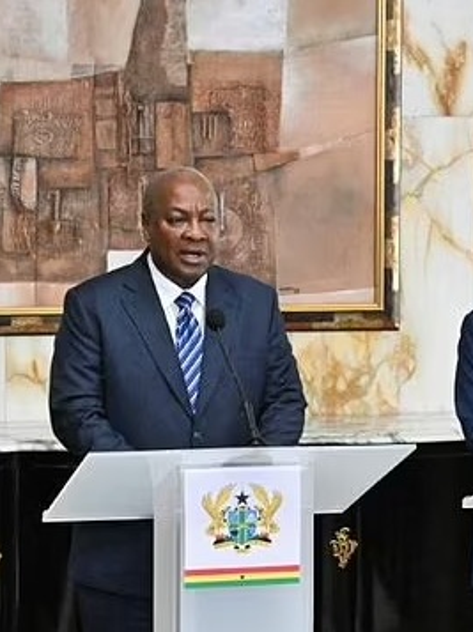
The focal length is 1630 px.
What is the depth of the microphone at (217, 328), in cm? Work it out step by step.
Edge pixels: (211, 308), (255, 445)
Real size across the line of sight ≈ 31.0 cm
Apparent size = √((255 - 211)² + (445 - 308)²) = 144 px
Depth = focal length · real size / apparent size = 1630 · 31.0 / 144 = 350.9 cm
